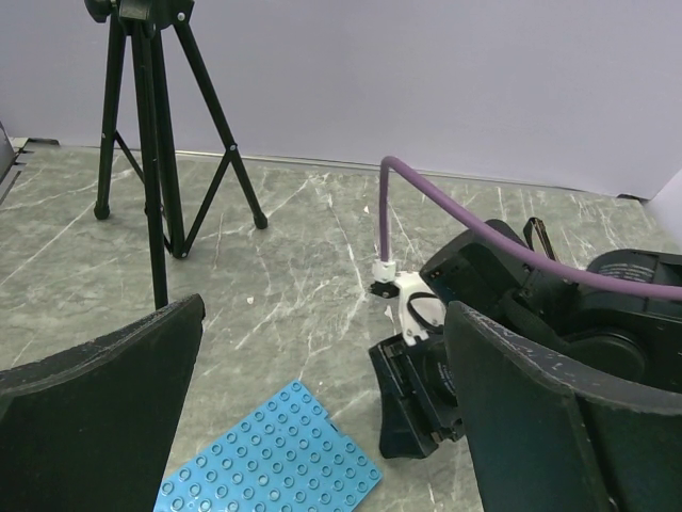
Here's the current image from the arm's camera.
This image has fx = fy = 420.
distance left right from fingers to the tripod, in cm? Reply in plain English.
The side-to-side move that centers the gripper on the tripod is 14.3 cm left.
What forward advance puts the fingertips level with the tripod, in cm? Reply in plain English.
The axial distance from the jaws to the tripod is 24.0 cm.
